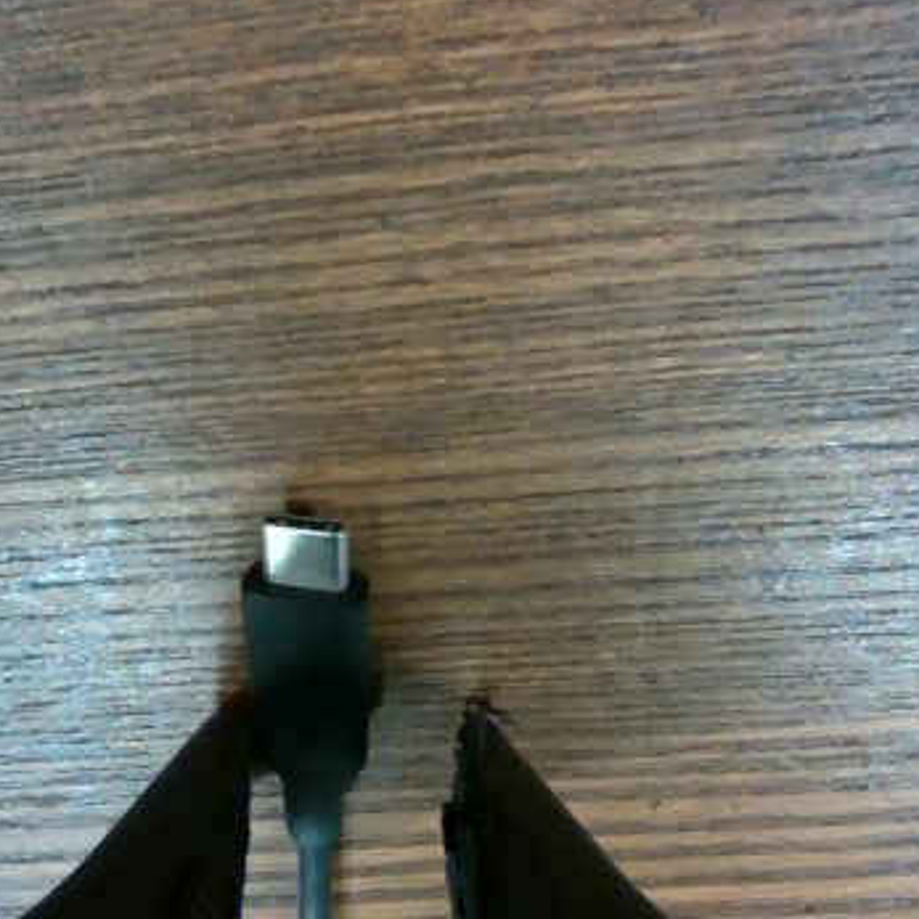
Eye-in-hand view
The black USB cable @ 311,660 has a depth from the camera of 0.087 meters.
